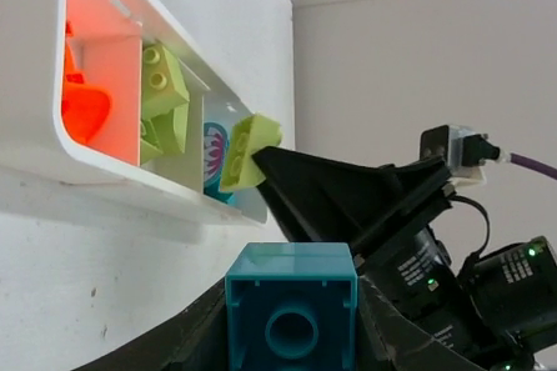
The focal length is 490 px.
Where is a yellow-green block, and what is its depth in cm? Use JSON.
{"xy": [167, 125], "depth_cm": 31.1}
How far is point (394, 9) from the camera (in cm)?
88.3
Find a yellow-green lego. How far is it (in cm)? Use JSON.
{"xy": [257, 133], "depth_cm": 30.1}
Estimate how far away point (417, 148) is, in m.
0.86
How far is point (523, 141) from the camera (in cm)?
83.2
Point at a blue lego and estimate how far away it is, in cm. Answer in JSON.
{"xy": [290, 291], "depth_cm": 11.8}
